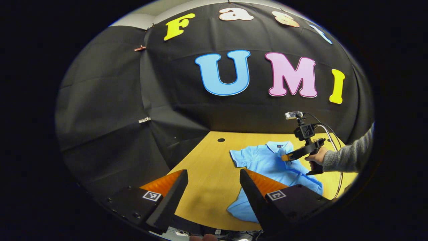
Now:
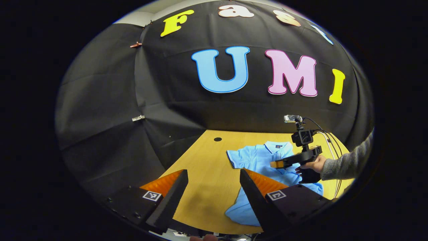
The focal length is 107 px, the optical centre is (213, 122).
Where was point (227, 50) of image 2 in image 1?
[229, 54]
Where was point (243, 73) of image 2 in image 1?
[245, 76]
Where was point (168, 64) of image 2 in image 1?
[173, 68]
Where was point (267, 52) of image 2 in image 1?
[267, 55]
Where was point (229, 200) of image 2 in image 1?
[231, 197]
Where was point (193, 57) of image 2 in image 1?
[196, 61]
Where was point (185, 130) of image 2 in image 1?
[189, 131]
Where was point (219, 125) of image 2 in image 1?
[222, 127]
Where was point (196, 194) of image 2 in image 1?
[199, 193]
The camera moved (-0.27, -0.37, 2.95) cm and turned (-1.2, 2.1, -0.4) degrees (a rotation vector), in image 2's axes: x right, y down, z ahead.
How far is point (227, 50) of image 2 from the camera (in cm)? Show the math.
In image 1: (229, 54)
Lens distortion: too large to triangulate
Estimated depth ≈ 48.4 cm
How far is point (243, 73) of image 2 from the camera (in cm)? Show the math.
In image 1: (245, 76)
Lens distortion: too large to triangulate
Estimated depth ≈ 52.9 cm
